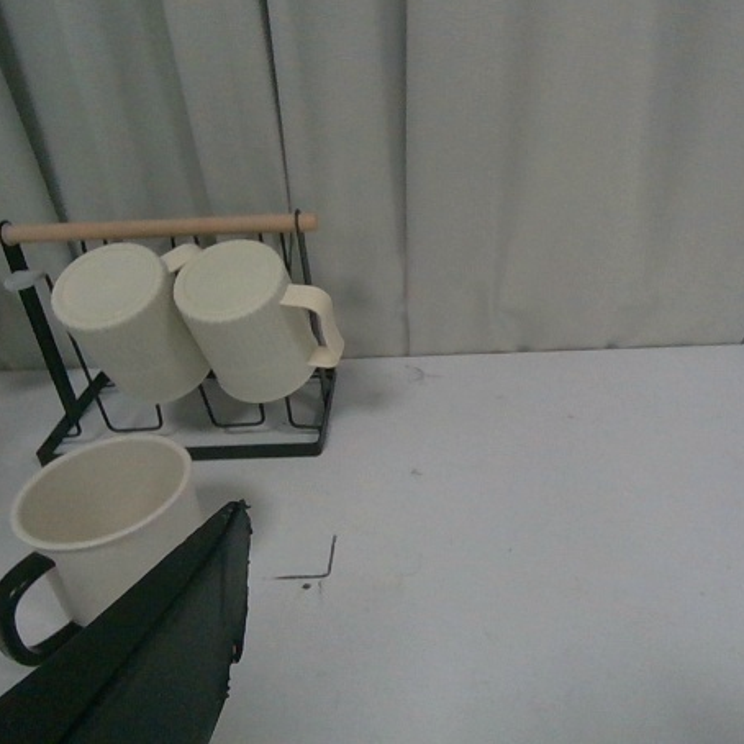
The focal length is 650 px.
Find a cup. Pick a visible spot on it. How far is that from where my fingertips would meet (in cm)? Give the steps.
Where the fingertips would meet: at (488, 505), depth ≈ 10.0 cm
Cup: at (241, 305), depth ≈ 42.3 cm
Ahead = object depth - fingertip depth = 42.3 - 10.0 = 32.3 cm
Right of the fingertips ≈ -13.5 cm
Down from the fingertips ≈ -5.7 cm
Distance = sqrt(ahead^2 + right^2 + down^2) = sqrt(32.3^2 + (-13.5)^2 + (-5.7)^2) = 35.5 cm
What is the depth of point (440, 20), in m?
0.46
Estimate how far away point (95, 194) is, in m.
0.54
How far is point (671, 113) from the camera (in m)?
0.51
